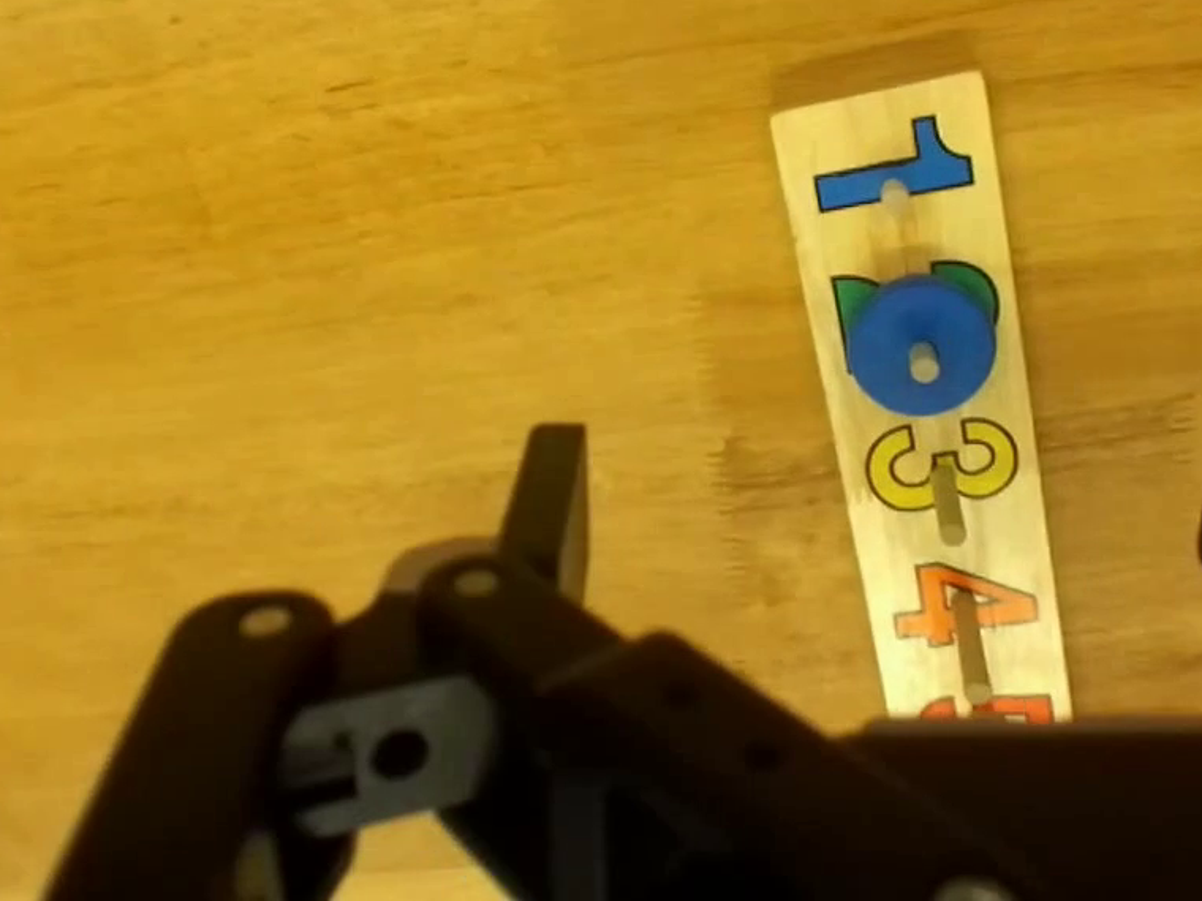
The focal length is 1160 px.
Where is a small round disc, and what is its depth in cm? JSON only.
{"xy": [922, 334], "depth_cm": 29.7}
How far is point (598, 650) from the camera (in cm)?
9.7
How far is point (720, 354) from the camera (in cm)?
32.5
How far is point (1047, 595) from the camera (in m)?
0.34
